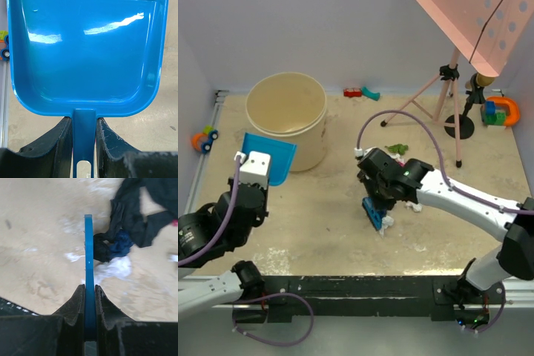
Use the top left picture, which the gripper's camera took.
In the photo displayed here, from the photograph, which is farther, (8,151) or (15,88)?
(15,88)

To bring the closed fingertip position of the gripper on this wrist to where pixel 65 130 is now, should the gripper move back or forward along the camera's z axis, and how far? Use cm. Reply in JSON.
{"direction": "back", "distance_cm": 4.9}

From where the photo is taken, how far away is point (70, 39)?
0.130 meters

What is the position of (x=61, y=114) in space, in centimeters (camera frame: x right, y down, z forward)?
(-2.1, 2.0, 12.6)

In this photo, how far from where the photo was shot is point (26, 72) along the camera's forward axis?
0.439 ft

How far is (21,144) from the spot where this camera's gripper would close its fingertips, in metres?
0.358

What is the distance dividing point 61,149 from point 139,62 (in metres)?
0.093

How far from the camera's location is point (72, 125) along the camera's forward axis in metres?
0.118

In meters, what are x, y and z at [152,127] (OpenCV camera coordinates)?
(0.152, 0.091, 0.372)

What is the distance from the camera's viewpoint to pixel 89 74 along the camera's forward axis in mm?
136

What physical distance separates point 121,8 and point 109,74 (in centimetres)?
5.3

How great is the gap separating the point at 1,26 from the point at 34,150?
0.673 m

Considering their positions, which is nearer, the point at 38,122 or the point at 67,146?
the point at 67,146

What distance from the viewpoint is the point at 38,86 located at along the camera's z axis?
0.460 feet

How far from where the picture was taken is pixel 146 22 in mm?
126

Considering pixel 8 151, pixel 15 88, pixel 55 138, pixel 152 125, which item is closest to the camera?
pixel 8 151

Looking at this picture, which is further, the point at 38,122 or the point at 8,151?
the point at 38,122

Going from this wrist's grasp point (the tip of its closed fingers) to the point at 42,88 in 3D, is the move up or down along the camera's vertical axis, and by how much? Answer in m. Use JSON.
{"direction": "up", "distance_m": 0.026}

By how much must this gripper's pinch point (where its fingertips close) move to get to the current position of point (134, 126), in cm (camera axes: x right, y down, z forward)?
(11.5, 6.5, 23.3)

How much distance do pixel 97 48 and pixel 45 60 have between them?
0.146ft

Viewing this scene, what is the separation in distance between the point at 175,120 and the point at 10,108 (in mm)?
446

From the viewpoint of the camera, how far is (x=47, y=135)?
92mm

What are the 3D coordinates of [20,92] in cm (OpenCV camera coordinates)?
(-5.4, 0.3, 12.6)

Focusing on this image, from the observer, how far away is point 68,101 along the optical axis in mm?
143

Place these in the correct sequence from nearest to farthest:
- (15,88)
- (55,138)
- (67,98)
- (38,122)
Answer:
(55,138) → (15,88) → (67,98) → (38,122)

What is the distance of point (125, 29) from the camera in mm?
128

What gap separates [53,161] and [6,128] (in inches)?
18.43
